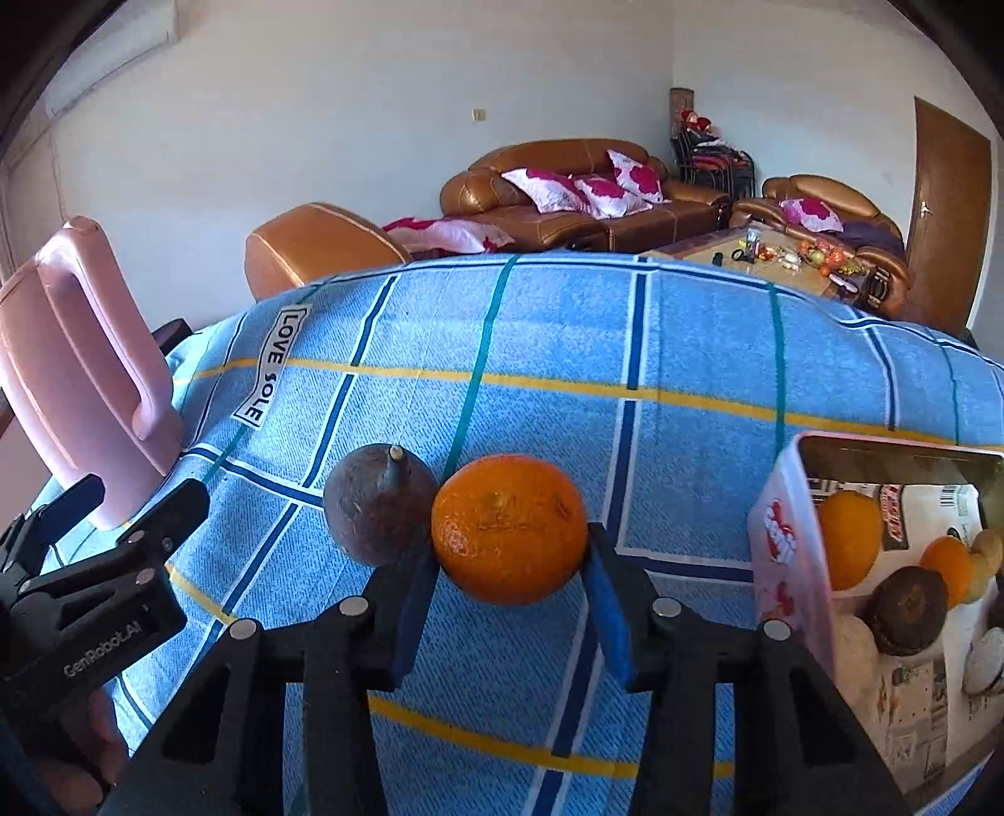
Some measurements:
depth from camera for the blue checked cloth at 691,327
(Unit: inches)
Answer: 6.9 in
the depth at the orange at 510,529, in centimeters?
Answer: 9.6 cm
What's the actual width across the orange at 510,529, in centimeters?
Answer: 4.3 cm
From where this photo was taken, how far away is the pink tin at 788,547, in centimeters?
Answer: 9.9 cm
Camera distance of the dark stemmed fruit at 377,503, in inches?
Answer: 5.1 in
